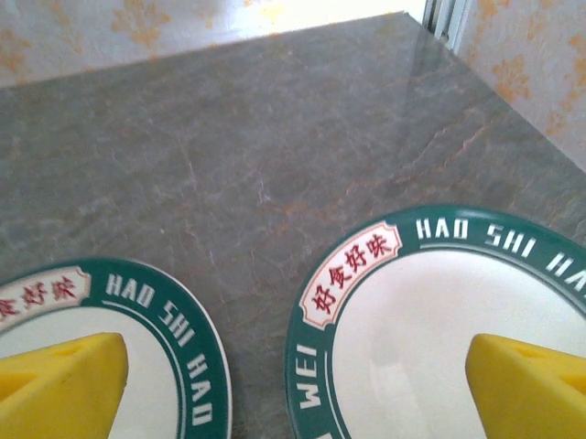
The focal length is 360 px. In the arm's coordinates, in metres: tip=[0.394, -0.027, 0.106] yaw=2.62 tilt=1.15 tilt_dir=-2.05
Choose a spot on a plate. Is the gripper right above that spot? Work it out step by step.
Plate: at (389, 311)
Going straight down, the gripper lands at: (315, 415)
Offset right in the picture: about 0.041 m
Offset up in the picture: about 0.050 m
Picture right, in the arm's axes = (cos(yaw), sin(yaw)) = (cos(2.62), sin(2.62)) = (-0.867, 0.498)
Picture up, in the arm's axes = (-sin(yaw), cos(yaw)) = (-0.498, -0.867)
Move = offset right * picture right + offset up * picture up = 0.041 * (-0.867, 0.498) + 0.050 * (-0.498, -0.867) = (-0.060, -0.023) m
Target = tip + move = (0.394, -0.027) + (-0.060, -0.023) = (0.334, -0.050) m
Length of the move = sqrt((-0.060)^2 + (-0.023)^2) = 0.064 m
Lined up (within 0.02 m)? 0.064 >= 0.02, so no
